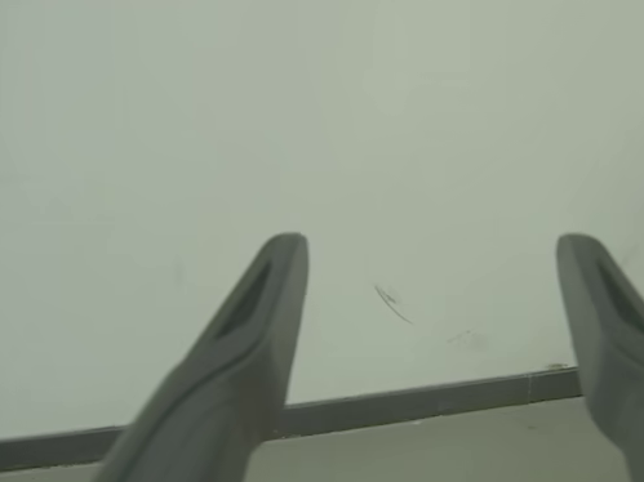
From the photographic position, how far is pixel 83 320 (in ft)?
2.305

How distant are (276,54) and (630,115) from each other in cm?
33.5

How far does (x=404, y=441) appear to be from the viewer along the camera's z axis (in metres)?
0.738

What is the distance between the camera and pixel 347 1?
0.512 metres

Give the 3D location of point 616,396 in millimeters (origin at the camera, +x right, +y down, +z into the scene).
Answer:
(38, 21, 80)

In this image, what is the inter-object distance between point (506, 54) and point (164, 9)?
0.950 ft

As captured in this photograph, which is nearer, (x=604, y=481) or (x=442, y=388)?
(x=604, y=481)

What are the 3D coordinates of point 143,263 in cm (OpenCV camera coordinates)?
(-16.9, 2.0, 66.2)

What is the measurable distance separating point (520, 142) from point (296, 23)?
0.769ft

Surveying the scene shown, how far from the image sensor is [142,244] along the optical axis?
65.0 cm

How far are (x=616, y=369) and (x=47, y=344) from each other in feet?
2.358

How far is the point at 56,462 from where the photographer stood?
0.781 metres

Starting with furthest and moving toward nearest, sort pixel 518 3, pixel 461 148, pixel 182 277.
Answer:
pixel 182 277, pixel 461 148, pixel 518 3

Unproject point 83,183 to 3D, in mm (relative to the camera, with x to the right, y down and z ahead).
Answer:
(-212, -54, 614)

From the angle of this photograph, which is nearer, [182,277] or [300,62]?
[300,62]

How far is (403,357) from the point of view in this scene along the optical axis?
2.398 ft

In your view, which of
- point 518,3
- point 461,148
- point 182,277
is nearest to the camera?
point 518,3

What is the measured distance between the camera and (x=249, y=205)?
2.043ft

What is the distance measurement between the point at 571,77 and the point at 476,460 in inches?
16.66

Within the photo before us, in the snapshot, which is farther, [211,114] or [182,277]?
[182,277]

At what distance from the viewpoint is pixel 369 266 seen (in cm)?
66.1

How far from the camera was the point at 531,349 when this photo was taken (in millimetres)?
725

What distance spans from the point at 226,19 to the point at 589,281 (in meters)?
0.490
